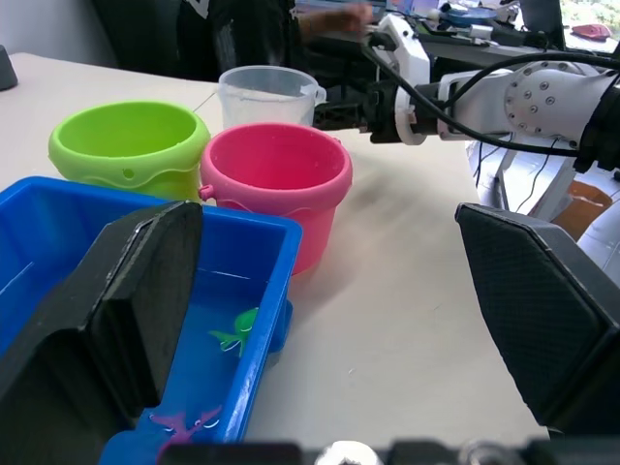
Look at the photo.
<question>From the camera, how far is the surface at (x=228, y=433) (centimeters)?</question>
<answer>roughly 15.3 centimeters</answer>
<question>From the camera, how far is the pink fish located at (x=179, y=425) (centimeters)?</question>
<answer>roughly 21.4 centimeters</answer>
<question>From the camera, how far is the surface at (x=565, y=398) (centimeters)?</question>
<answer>roughly 6.4 centimeters</answer>
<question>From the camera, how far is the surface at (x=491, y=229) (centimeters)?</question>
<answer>roughly 8.4 centimeters</answer>
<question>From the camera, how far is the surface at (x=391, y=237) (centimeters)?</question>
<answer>roughly 38.9 centimeters</answer>
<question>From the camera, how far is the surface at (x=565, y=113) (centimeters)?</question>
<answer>roughly 29.0 centimeters</answer>
